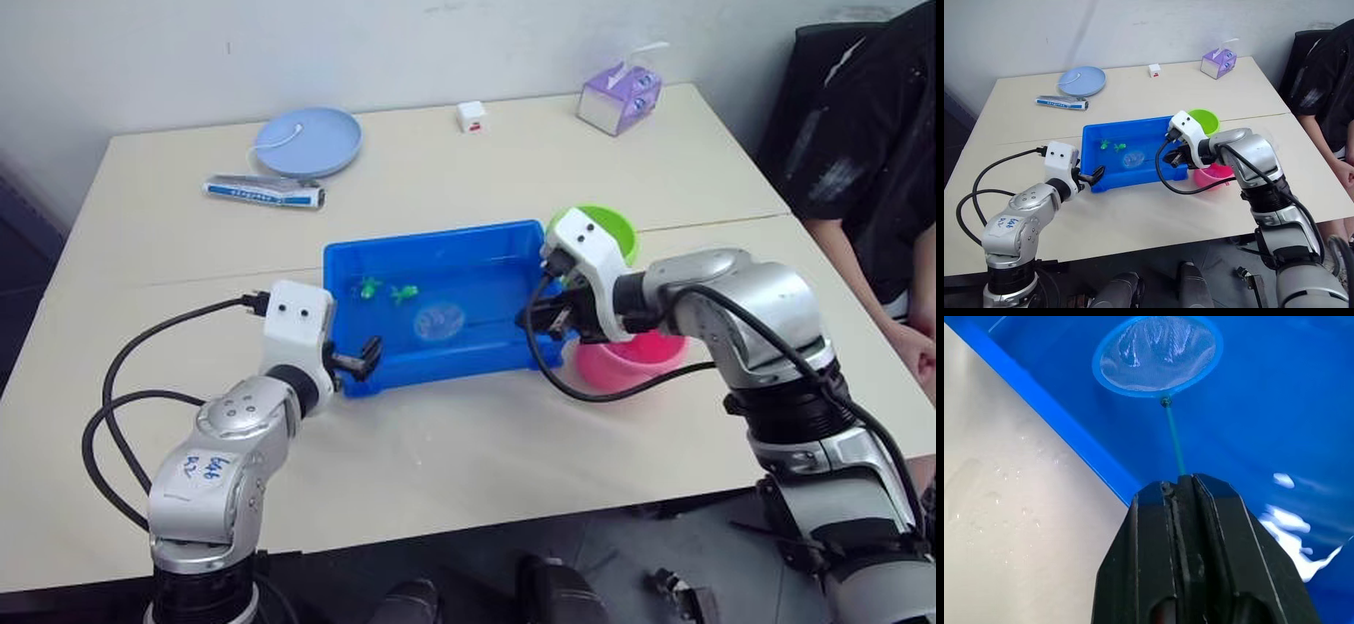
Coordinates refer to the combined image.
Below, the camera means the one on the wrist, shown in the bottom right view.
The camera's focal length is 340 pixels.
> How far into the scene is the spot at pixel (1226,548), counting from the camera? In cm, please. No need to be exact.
6 centimeters or so.
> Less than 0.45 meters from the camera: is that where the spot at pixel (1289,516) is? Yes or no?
Yes.
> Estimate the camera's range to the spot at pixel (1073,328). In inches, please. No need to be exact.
I'd estimate 10 inches.
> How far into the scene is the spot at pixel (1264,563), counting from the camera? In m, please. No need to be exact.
Around 0.06 meters.
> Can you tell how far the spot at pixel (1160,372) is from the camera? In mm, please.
Roughly 192 millimeters from the viewpoint.
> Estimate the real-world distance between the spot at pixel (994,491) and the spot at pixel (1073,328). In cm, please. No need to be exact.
It's about 13 centimeters.
